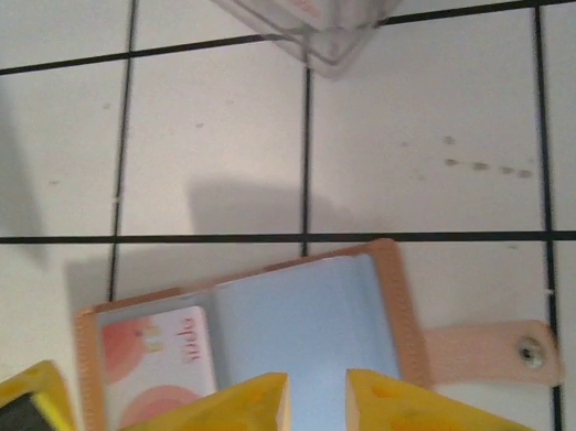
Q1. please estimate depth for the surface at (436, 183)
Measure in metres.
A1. 0.183m, roughly.

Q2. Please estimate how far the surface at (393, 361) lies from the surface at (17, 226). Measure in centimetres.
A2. Roughly 21.1cm in a straight line.

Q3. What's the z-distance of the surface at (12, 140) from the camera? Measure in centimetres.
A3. 25.5cm from the camera.

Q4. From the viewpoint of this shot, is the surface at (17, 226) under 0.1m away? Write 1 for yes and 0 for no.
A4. 0

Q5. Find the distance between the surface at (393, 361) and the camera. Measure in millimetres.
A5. The camera is 175mm from the surface at (393, 361).

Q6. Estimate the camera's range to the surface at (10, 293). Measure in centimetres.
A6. Roughly 23.8cm.

